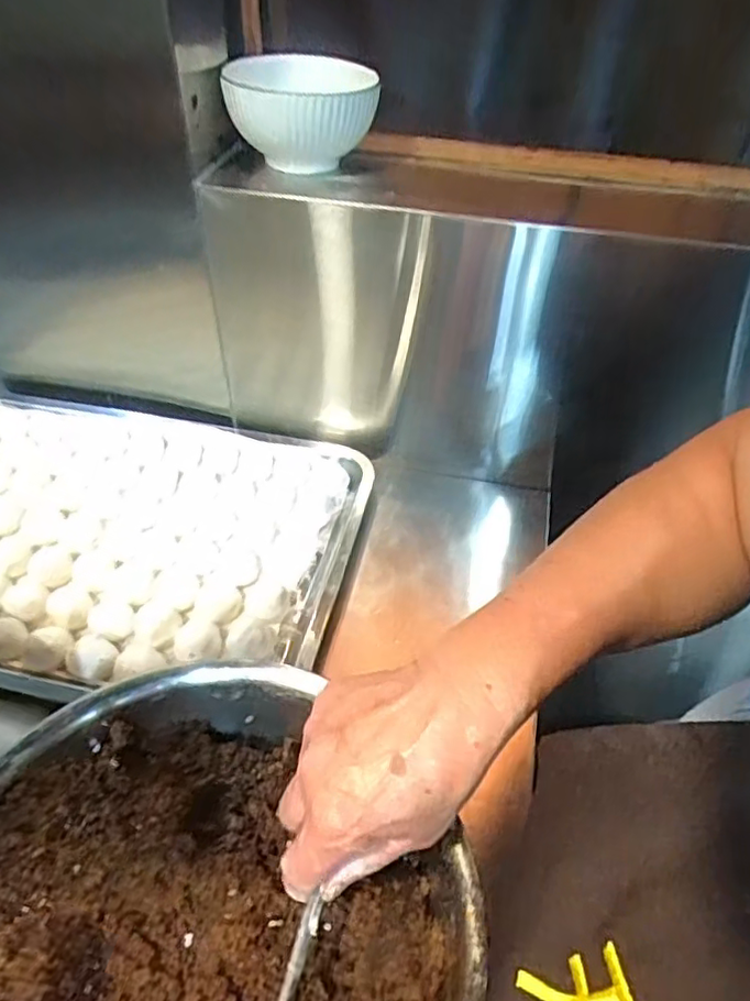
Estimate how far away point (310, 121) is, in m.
0.476
